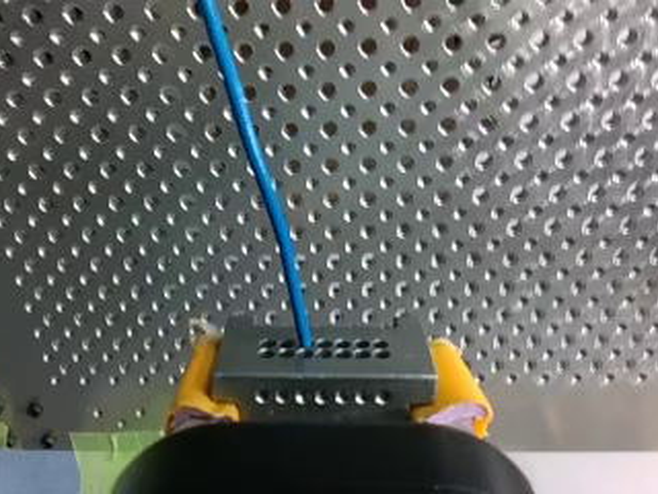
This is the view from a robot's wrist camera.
From this vantage point, how far off is the spot at [519, 392]? No need to be exact.
Answer: about 403 mm
Is the dark grey connector @ [325, 365] less than 200 mm from the camera?
Answer: yep
Can you tell if the spot at [447, 116] is closer to the camera than the spot at [636, 295]?
Answer: yep
